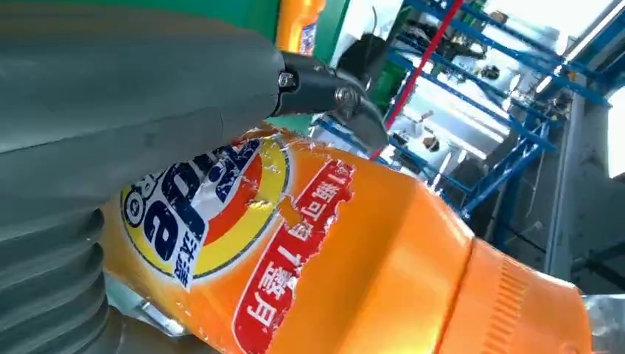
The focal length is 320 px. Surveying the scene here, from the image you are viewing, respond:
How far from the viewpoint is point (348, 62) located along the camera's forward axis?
3.167 feet
